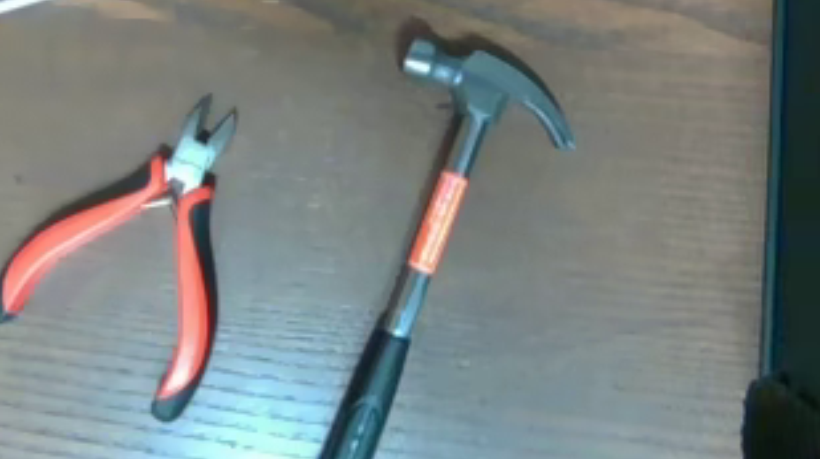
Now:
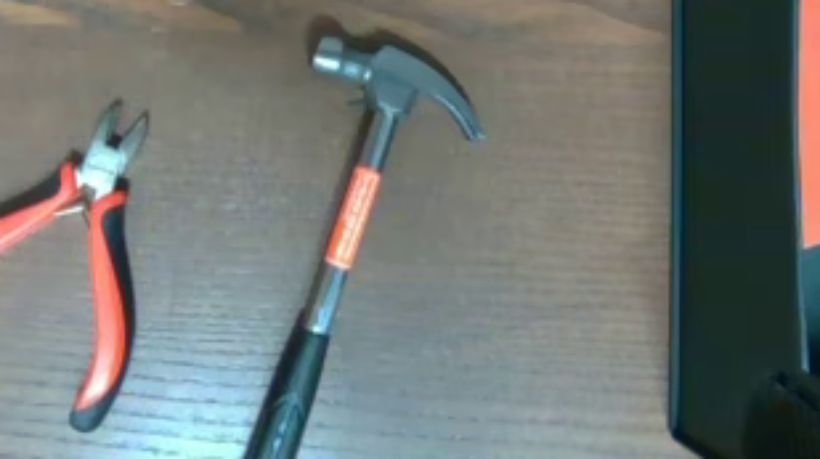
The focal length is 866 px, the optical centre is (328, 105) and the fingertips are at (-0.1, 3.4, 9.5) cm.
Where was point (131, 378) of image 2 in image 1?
[212, 371]
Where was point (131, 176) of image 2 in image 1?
[218, 171]
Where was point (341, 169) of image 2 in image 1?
[427, 173]
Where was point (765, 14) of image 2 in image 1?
out of view
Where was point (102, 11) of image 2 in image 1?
[195, 8]
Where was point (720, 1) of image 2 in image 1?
out of view
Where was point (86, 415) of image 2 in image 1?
[167, 405]
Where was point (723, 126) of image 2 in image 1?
out of view
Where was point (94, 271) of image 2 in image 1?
[179, 264]
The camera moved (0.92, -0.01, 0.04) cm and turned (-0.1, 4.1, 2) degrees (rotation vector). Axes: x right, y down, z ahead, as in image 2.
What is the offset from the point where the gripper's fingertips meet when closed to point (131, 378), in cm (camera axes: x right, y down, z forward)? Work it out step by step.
Same point in image 1: (212, 371)
Lens distortion: small
With the camera's turn undone = (212, 371) rotated by (0.1, -4.1, -2) degrees = (158, 378)
Disparity in x = 158 - 131 = 27 px
Pixels from centre = 158 - 328 = -170 px
Depth = (focal length * move right - pixels from centre * move ahead) / disparity = (866 * 0.92 - (-170) * 0.04) / 27 = (796.72 - (-6.8)) / 27 = 803.52 / 27 = 29.8 cm
Right of the camera = (x - centre x) * depth / focal length = (131 - 328) * 29.8 / 866 = -6.8 cm
Down from the camera = (y - centre y) * depth / focal length = (378 - 105) * 29.8 / 866 = 9.4 cm
From the fingertips = (right, down, depth) - fingertips = (-6.8, 9.4, 29.8) - (-0.1, 3.4, 9.5) = (-6.7, 6.0, 20.3) cm
Between the fingers? no
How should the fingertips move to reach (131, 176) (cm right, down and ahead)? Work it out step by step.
Same point in image 1: (218, 171)
Lens distortion: small
With the camera's turn undone = (218, 171) rotated by (0.1, -4.1, -2) degrees = (157, 175)
Disparity in x = 157 - 131 = 26 px
Pixels from centre = 157 - 328 = -171 px
Depth = (focal length * move right - pixels from centre * move ahead) / disparity = (866 * 0.92 - (-171) * 0.04) / 26 = (796.72 - (-6.84)) / 26 = 803.56 / 26 = 30.9 cm
Right of the camera = (x - centre x) * depth / focal length = (131 - 328) * 30.9 / 866 = -7.0 cm
Down from the camera = (y - centre y) * depth / focal length = (176 - 105) * 30.9 / 866 = 2.5 cm
From the fingertips = (right, down, depth) - fingertips = (-7.0, 2.5, 30.9) - (-0.1, 3.4, 9.5) = (-6.9, -0.9, 21.4) cm
Between the fingers? no
